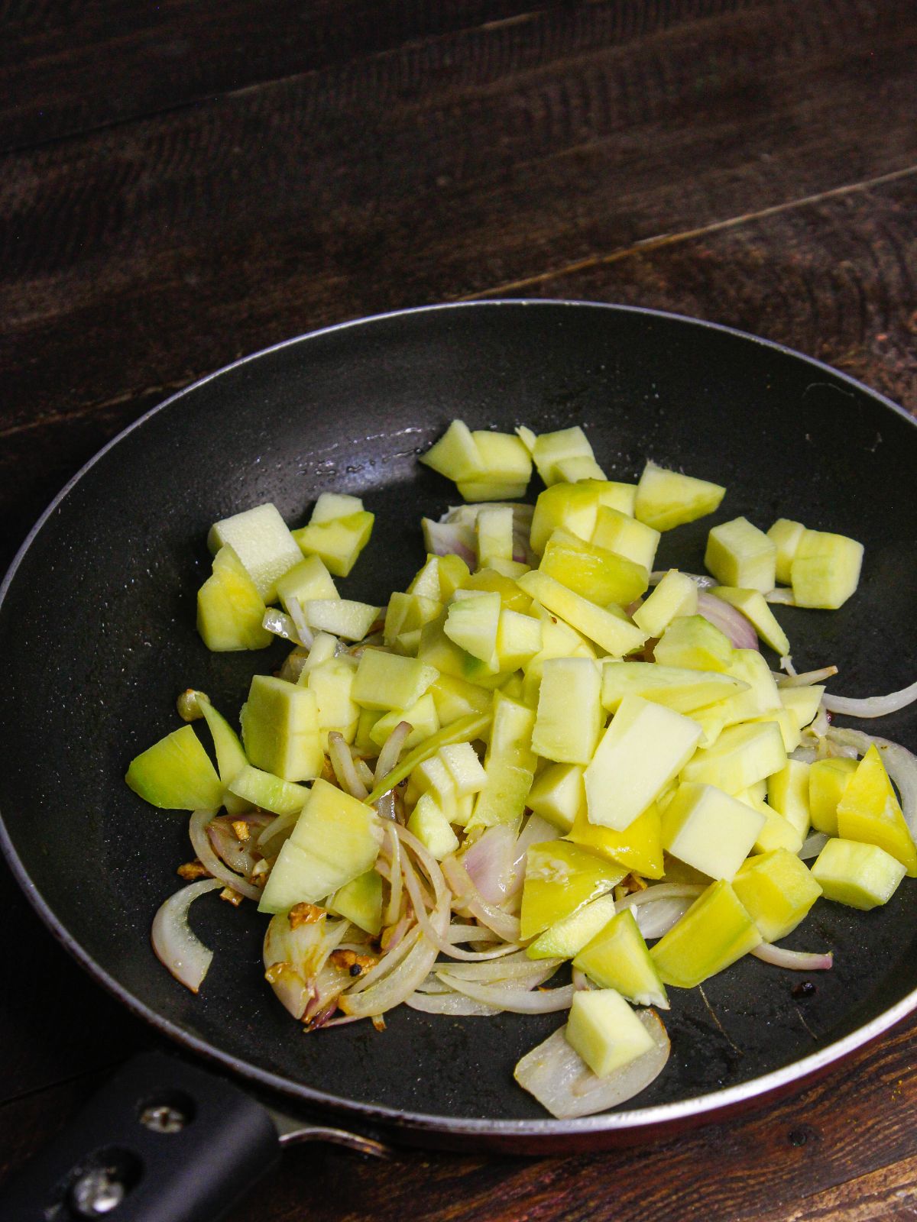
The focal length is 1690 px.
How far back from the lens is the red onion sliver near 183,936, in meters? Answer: roughly 0.423 m
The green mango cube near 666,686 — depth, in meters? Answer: roughly 0.438 m
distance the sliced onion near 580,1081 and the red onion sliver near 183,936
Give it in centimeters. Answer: roughly 10.5 cm
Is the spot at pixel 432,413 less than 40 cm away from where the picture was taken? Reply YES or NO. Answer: NO
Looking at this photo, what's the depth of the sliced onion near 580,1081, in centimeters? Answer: roughly 39.6 cm
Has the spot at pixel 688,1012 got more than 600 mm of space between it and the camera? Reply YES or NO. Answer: NO
